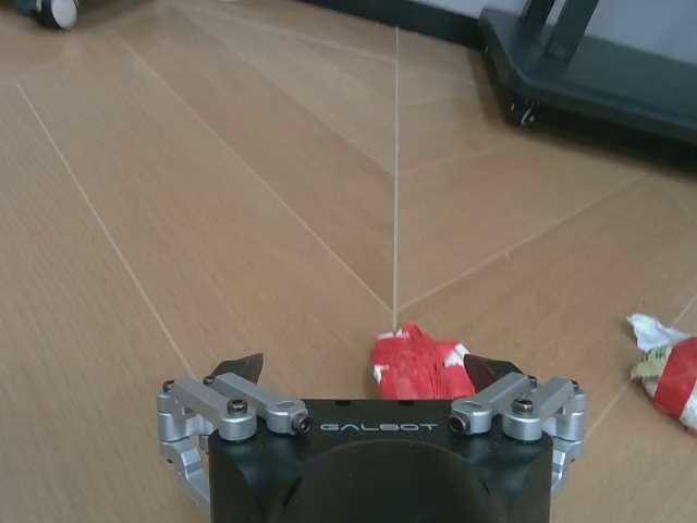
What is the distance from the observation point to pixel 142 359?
235 mm

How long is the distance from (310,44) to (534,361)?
23.94 inches

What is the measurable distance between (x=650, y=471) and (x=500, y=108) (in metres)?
0.544

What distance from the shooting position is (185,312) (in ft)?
0.864

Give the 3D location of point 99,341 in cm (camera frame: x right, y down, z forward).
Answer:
(-13.6, 4.3, 23.7)

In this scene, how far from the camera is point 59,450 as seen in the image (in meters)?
0.194

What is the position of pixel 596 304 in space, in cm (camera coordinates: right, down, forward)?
(21.1, 3.3, 35.4)

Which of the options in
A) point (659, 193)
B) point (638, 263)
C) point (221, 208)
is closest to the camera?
point (221, 208)

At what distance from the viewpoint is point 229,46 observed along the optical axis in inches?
23.64

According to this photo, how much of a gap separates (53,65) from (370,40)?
1.704ft

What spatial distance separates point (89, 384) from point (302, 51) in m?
0.587

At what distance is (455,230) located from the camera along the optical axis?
1.280 ft

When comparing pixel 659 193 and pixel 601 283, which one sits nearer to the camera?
pixel 601 283

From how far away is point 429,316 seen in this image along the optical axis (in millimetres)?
305

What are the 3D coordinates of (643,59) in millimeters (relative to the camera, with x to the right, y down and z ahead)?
(557, -383, 787)

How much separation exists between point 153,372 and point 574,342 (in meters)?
0.289

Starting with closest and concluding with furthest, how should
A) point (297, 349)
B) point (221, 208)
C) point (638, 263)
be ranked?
point (297, 349) < point (221, 208) < point (638, 263)

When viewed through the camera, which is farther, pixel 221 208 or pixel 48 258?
pixel 221 208

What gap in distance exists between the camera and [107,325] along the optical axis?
0.245 m

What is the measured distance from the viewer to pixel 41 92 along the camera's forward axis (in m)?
0.410

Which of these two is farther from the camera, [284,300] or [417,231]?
[417,231]

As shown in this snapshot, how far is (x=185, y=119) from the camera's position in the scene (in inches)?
16.90

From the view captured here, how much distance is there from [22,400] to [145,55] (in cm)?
46.1
